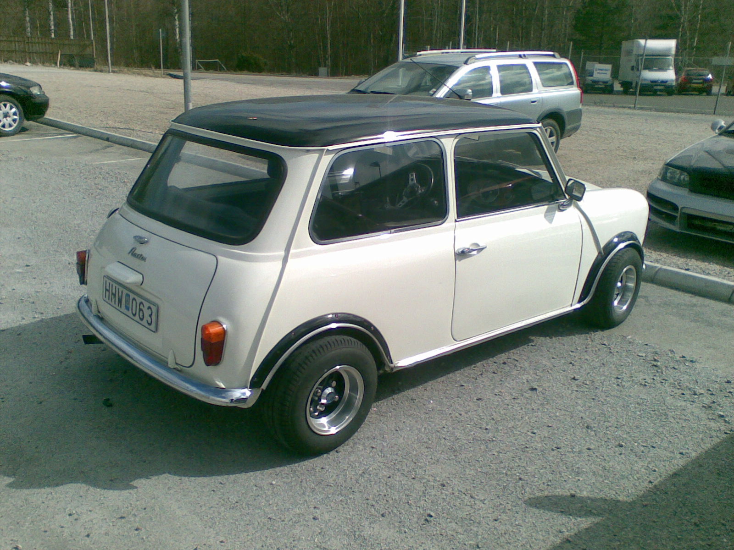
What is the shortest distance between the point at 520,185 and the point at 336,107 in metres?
1.29

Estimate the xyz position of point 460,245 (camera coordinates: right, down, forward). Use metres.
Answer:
(0.53, -0.17, 3.89)

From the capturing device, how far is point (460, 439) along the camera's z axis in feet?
12.2

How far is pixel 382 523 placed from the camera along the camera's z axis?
304 cm

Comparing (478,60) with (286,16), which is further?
(286,16)

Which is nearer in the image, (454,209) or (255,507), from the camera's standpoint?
(255,507)

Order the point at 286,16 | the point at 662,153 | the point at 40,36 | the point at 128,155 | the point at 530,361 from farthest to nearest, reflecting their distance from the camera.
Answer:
the point at 286,16 > the point at 40,36 > the point at 662,153 > the point at 128,155 > the point at 530,361

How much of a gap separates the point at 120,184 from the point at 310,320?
269 inches

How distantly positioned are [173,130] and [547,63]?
9993mm

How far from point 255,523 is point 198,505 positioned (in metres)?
0.29

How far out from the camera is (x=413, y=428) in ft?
12.5

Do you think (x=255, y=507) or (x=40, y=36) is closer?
(x=255, y=507)

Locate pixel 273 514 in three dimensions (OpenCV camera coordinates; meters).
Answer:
(-0.41, 1.06, 3.07)

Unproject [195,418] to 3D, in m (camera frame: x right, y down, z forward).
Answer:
(-0.95, 0.80, 3.83)

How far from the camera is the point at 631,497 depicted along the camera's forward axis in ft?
10.7

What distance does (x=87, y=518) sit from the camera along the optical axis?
299 cm

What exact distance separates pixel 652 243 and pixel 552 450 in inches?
184

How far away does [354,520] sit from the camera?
305 centimetres

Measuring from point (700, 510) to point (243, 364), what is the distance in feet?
7.27

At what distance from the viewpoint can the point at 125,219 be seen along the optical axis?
151 inches

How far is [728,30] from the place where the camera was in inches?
2046

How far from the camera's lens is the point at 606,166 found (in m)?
11.8

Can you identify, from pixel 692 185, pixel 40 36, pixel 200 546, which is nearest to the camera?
pixel 200 546
